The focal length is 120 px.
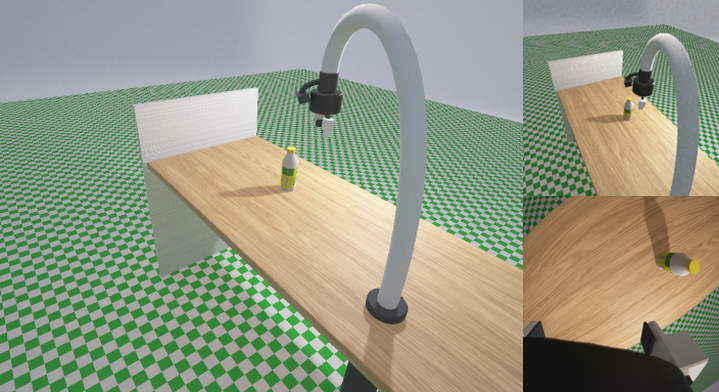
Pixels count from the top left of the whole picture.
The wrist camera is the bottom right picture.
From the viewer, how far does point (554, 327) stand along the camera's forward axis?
40.1cm

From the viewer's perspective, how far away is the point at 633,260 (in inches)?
14.09

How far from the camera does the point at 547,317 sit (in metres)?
0.385

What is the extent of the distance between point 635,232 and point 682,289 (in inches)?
10.04

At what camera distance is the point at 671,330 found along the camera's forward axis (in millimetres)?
1286

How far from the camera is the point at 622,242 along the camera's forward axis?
0.337 metres

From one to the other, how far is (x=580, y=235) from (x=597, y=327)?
0.312 meters

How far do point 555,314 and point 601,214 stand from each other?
36.9 cm

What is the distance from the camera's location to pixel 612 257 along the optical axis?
1.144 ft

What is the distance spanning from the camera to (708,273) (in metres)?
0.400

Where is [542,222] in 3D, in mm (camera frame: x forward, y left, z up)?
(283, 241, 233)

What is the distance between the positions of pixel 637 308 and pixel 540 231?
41.7 centimetres

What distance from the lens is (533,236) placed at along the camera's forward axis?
0.292 meters

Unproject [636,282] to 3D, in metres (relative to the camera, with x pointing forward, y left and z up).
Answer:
(0.381, -0.048, 0.035)

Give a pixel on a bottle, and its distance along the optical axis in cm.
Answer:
[677, 263], 25.1 cm

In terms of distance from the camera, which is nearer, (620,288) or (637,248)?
(637,248)

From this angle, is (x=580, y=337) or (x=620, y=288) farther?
(x=580, y=337)
